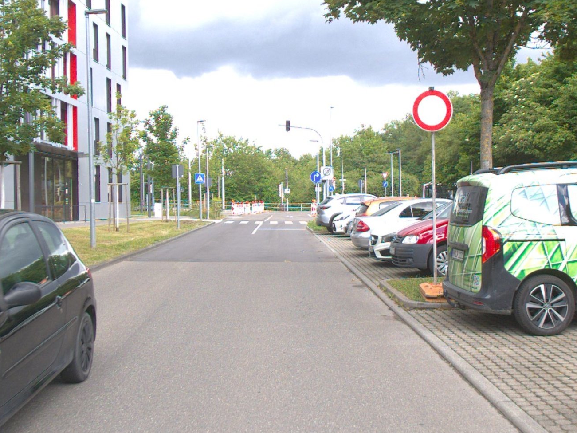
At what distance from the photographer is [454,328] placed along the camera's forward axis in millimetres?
8524

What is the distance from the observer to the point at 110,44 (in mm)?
47694

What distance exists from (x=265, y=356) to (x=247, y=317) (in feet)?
8.04

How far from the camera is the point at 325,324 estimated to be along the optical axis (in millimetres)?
9168

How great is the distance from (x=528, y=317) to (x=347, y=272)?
7.87 metres

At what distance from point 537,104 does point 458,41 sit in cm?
1636

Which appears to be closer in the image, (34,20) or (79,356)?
(79,356)

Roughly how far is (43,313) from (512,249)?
16.8 ft

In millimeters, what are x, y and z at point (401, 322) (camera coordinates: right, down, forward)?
(1481, 1319, 9405)

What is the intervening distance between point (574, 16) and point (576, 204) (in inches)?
131

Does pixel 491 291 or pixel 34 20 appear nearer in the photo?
pixel 491 291

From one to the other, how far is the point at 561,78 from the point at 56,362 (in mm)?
27181

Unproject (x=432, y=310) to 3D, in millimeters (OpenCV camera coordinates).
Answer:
(2004, 1243, 9978)

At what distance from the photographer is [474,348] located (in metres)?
7.49

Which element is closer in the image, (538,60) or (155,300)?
(155,300)

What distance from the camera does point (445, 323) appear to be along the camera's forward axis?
8.92 m

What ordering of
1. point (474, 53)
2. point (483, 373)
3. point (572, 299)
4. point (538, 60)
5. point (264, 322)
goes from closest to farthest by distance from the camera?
1. point (483, 373)
2. point (572, 299)
3. point (264, 322)
4. point (474, 53)
5. point (538, 60)

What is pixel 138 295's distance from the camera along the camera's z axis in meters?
11.6

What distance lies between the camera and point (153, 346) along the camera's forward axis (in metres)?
7.72

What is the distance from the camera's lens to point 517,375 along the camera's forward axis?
6.34m

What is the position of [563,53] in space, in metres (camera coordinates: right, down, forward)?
(4.94, -2.79, 12.82)

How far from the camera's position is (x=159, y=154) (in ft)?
131

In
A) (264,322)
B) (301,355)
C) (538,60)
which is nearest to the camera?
(301,355)
